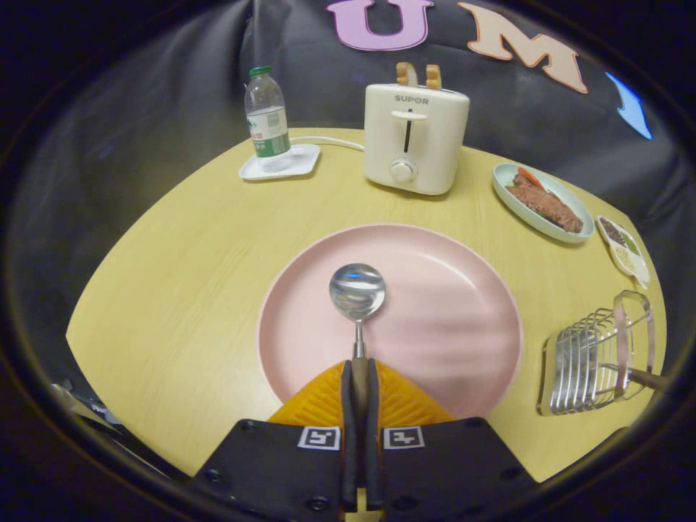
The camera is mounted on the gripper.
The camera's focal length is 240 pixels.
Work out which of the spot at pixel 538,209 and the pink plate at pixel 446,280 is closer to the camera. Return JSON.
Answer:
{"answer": "pink plate at pixel 446,280"}
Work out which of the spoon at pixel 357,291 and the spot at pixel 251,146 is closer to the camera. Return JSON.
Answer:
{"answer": "spoon at pixel 357,291"}
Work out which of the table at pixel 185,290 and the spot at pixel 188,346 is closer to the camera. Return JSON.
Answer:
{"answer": "spot at pixel 188,346"}
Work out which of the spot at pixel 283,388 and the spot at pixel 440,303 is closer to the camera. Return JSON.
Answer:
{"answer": "spot at pixel 283,388"}
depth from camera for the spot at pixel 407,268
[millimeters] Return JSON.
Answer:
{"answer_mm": 216}
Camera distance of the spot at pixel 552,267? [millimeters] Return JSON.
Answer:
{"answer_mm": 211}
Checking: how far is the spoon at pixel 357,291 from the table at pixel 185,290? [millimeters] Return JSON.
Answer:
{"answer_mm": 198}
